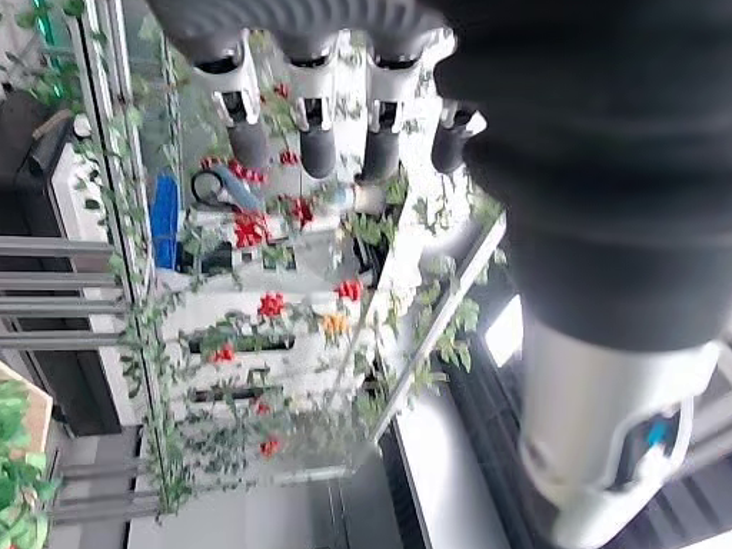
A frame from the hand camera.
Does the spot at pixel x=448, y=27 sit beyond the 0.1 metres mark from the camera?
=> nope
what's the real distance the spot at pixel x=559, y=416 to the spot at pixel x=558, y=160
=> Roughly 0.087 metres in a straight line.
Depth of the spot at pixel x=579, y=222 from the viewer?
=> The depth is 0.075 metres.
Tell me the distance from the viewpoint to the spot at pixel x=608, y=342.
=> Around 0.108 metres.
